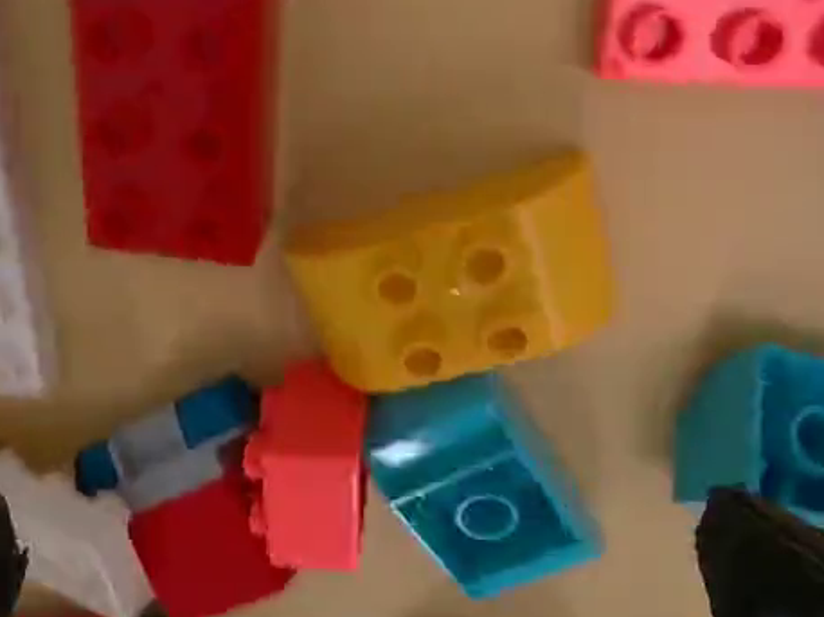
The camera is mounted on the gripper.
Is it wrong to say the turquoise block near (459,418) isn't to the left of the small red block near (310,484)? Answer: no
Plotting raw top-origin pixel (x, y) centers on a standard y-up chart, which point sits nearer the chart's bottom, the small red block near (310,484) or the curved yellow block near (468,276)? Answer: the curved yellow block
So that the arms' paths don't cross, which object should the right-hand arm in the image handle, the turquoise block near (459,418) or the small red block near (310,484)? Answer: the turquoise block
